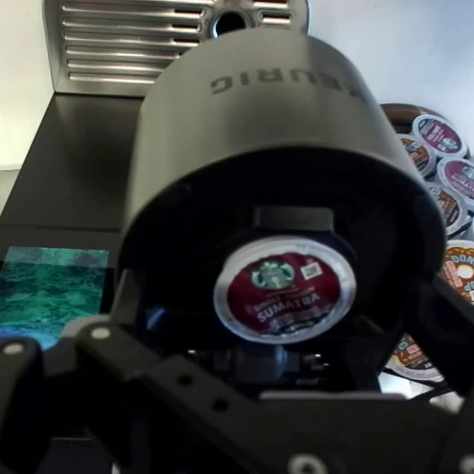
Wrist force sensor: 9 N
In this image, is the coffee pod at column 285, row 289 narrower than 100 mm? Answer: yes
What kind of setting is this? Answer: It looks like a coffee station with a Keurig machine and a supply of pods beside it.
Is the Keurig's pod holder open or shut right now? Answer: Open
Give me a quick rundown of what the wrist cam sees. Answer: A Keurig coffee maker fills the middle of the view, with a Starbucks Sumatra pod in its head. More pods are piled on the right, a blue-green screen is on the left, and the dark gripper parts cross the bottom.
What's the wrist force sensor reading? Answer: The wrist force sensor reads 9 N.
